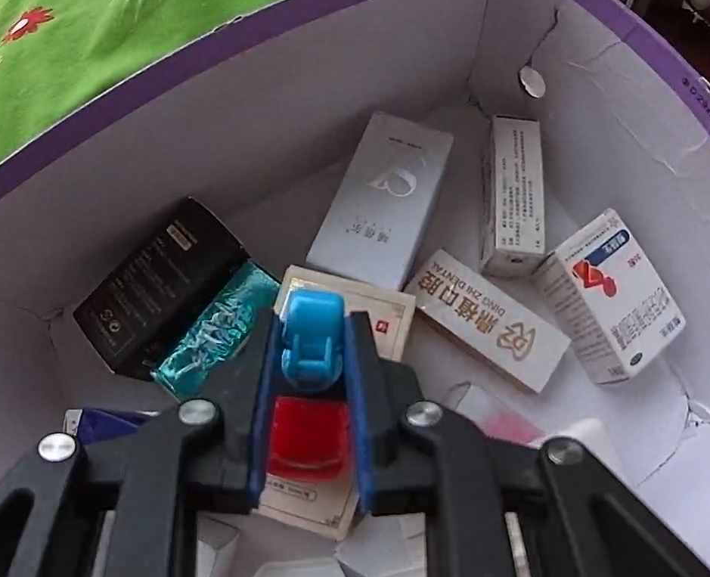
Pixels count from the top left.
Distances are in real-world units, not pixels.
For the log: distance between point (432, 382) and point (578, 87)? 14.7 centimetres
Range to point (291, 140)? 20.3 centimetres
How far does point (212, 51) lie from the point of view of this shot? 13.9 centimetres
Guess how far point (338, 202) is from the lens. 20.1 centimetres
Estimate the true distance between point (521, 330) and point (596, 327). 3.5 centimetres
